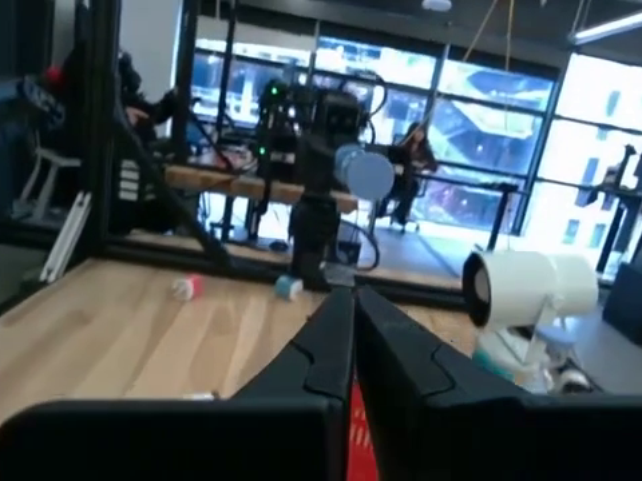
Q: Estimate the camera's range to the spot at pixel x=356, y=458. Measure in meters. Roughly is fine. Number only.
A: 0.4
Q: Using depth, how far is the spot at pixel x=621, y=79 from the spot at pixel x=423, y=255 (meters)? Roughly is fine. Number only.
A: 2.7
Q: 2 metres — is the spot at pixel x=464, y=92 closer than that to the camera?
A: No.
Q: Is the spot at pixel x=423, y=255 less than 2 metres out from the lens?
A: No.
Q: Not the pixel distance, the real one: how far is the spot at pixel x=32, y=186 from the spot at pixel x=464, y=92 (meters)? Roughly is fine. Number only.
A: 3.7
